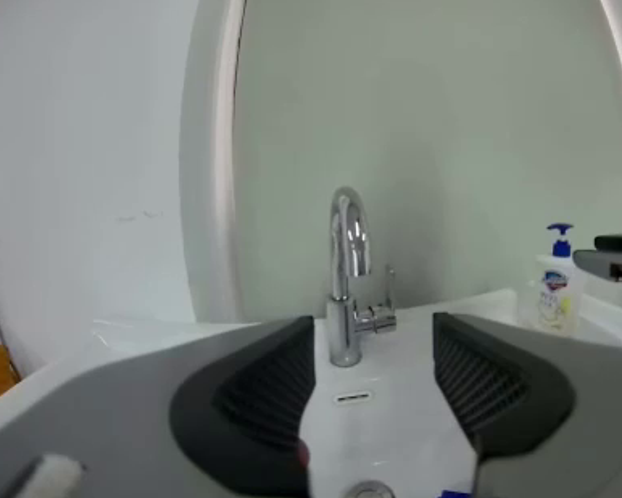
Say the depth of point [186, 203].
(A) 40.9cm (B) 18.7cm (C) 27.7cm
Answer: A
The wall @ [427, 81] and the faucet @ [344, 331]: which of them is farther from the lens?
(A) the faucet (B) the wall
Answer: B
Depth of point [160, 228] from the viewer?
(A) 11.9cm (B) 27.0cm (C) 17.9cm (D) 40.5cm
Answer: D
